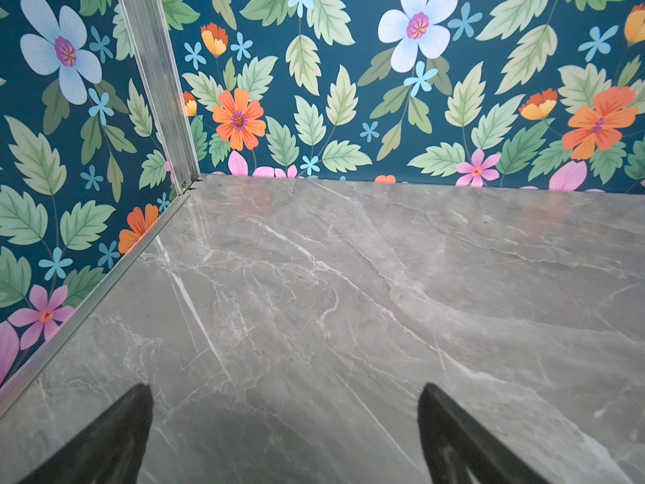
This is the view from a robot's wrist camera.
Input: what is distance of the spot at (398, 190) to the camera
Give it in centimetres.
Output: 42.0
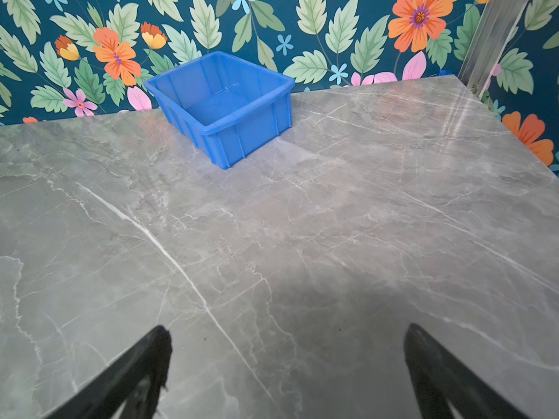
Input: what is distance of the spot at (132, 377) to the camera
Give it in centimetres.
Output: 7.3
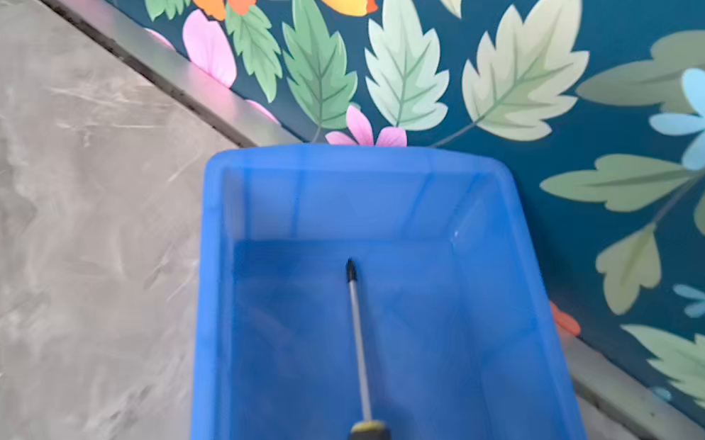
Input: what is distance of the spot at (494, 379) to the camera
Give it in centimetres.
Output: 21.8
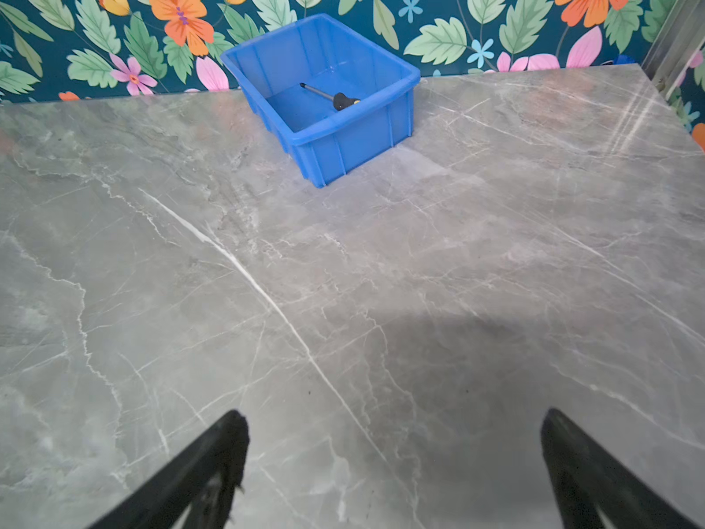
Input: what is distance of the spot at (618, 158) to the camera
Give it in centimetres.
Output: 24.2
